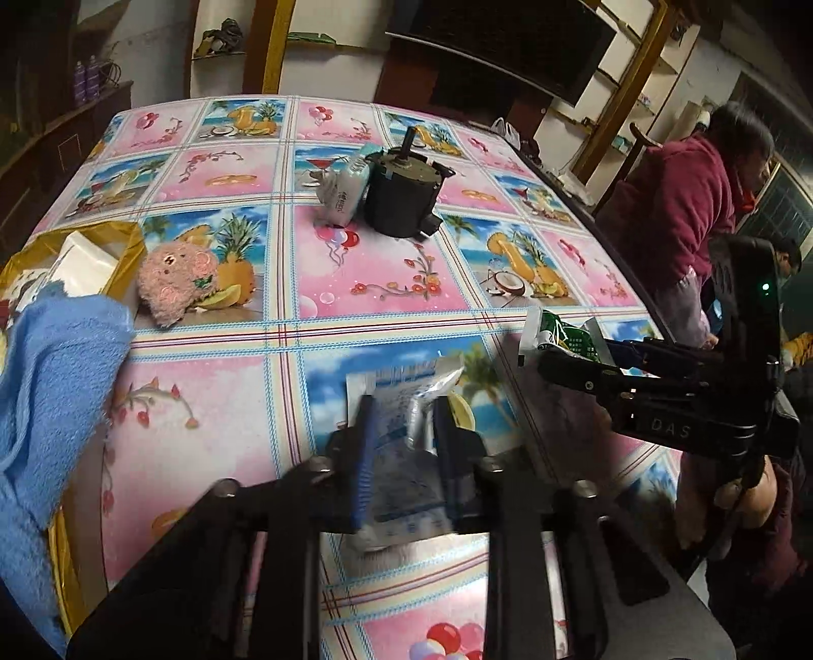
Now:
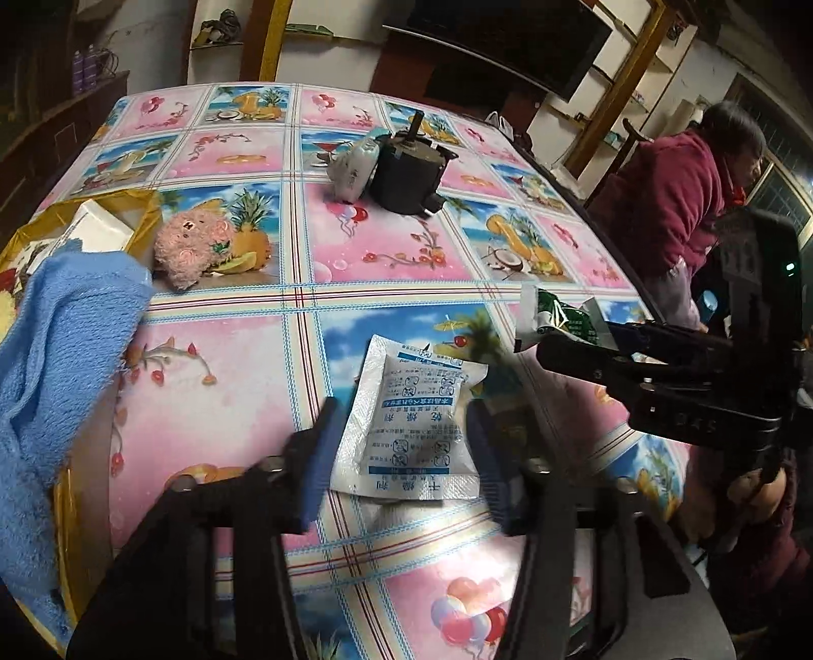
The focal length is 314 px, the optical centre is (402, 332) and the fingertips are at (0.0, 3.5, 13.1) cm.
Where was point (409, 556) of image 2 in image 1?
[389, 602]
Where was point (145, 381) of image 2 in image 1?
[132, 421]
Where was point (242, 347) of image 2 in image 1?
[224, 389]
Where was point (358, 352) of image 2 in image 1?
[343, 395]
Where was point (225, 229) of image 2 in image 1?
[207, 263]
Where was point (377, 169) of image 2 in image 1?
[370, 189]
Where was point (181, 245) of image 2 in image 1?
[161, 283]
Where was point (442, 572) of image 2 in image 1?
[422, 618]
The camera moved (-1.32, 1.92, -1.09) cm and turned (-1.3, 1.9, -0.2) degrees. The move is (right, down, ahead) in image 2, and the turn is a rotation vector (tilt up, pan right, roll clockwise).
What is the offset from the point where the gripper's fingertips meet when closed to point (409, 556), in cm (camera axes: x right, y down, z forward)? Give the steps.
Match in image 1: (389, 602)
Lens distortion: too large to triangulate
Depth ≈ 11.8 cm
Right of the camera ≈ 0.3 cm
Down from the camera ≈ 10.4 cm
From the fingertips = (right, down, depth) - fingertips = (0.3, 10.4, 11.8) - (0.0, 3.5, 13.1) = (0.3, 6.9, -1.3) cm
Between the fingers? no
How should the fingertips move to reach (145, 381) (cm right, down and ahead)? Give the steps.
Match in image 1: (132, 421)
Lens distortion: too large to triangulate
Depth ≈ 12.3 cm
Right of the camera ≈ -13.6 cm
Down from the camera ≈ 2.6 cm
From the fingertips = (right, down, depth) - fingertips = (-13.6, 2.6, 12.3) - (0.0, 3.5, 13.1) = (-13.6, -0.9, -0.8) cm
Between the fingers? no
